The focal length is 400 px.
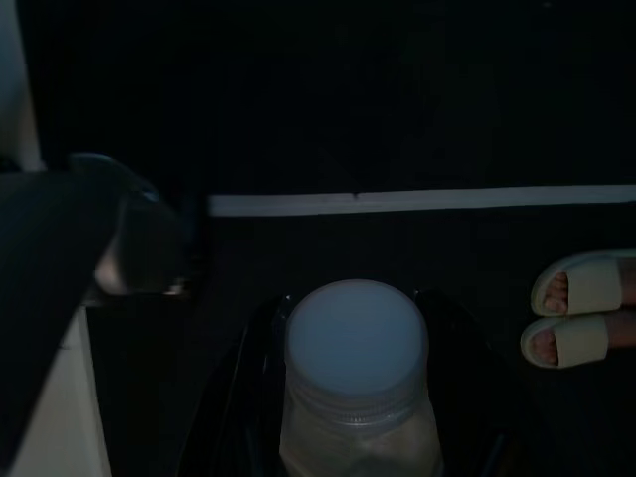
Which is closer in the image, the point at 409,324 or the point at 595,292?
the point at 409,324

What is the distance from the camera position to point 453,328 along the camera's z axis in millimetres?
84

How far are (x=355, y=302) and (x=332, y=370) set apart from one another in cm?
1.7

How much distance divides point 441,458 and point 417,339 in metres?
0.023

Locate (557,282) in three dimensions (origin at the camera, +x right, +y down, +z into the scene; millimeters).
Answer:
(337, 69, 572)

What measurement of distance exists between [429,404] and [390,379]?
0.012 m

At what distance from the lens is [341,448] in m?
0.081

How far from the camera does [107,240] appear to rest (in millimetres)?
192

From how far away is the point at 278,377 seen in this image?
0.256ft

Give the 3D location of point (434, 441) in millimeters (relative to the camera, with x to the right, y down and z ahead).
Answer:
(23, 42, 82)

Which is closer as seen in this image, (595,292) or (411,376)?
(411,376)

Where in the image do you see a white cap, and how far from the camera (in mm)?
(357,349), 81 mm

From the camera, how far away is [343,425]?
0.256 ft

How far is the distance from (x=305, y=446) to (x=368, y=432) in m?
0.015

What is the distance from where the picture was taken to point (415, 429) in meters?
0.081

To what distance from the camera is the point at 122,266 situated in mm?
230

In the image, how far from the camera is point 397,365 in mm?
79
